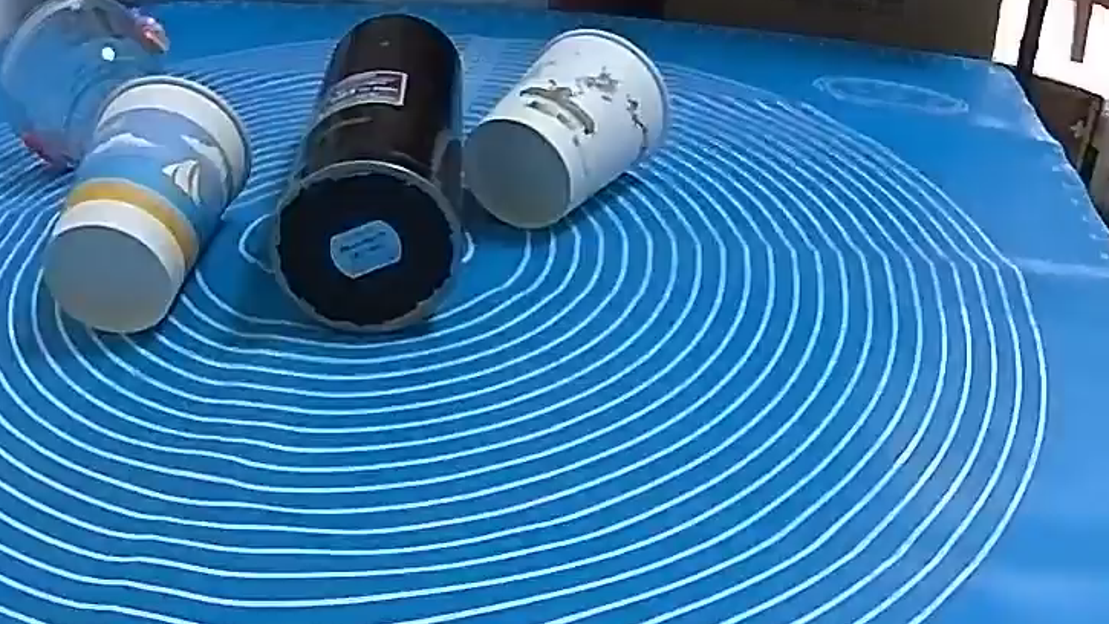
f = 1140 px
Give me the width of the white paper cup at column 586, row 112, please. About 56 millimetres.
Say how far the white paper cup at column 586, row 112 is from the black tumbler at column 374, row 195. Around 118 millimetres.
